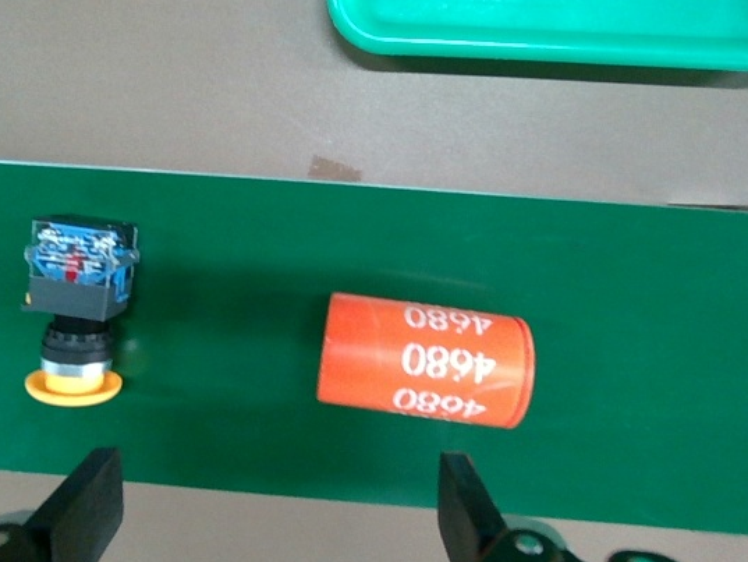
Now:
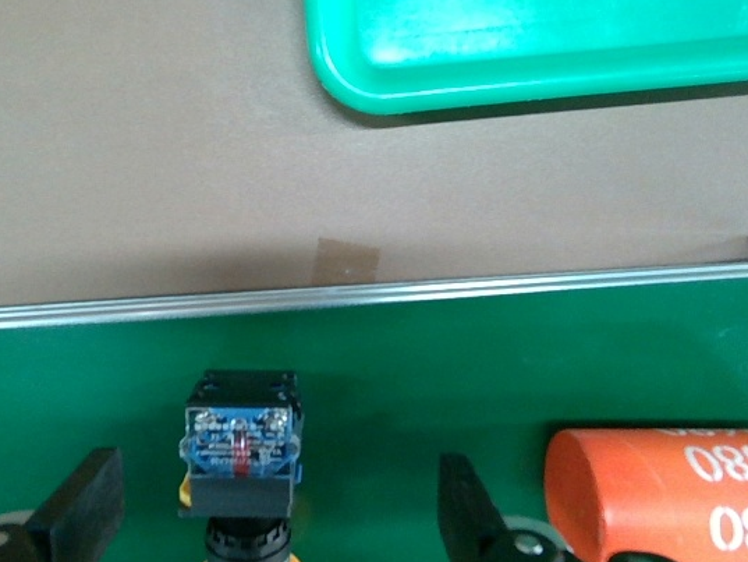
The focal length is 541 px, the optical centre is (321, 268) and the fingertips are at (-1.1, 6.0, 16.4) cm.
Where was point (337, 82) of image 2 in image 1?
[344, 22]
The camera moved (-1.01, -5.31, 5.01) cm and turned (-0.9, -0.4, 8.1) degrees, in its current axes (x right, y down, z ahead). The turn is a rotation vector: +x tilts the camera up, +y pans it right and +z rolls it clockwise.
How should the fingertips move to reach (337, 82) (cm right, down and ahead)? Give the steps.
Same point in image 1: (344, 22)
Lens distortion: small
Corrected for the turn = (344, 22) rotated by (0.9, 0.4, -8.1) degrees = (312, 11)
Shift in y = 11 − 82 = -71 px
Pixels from centre = 11 − 268 = -257 px
Depth = (focal length × move down − pixels from centre × move ahead) ÷ shift = (541 × (-5.31) − (-257) × 5.01) ÷ (-71) = (-2872.71 − (-1287.57)) ÷ (-71) = -1585.14 ÷ (-71) = 22.3 cm
Right of the camera = (x − centre x) × depth ÷ focal length = (337 − 321) × 22.3 ÷ 541 = 0.7 cm
Down from the camera = (y − centre y) × depth ÷ focal length = (82 − 268) × 22.3 ÷ 541 = -7.7 cm
From the fingertips = (right, down, depth) − fingertips = (0.7, -7.7, 22.3) − (-1.1, 6.0, 16.4) = (1.8, -13.7, 5.9) cm
Is that point where the fingertips would close? no
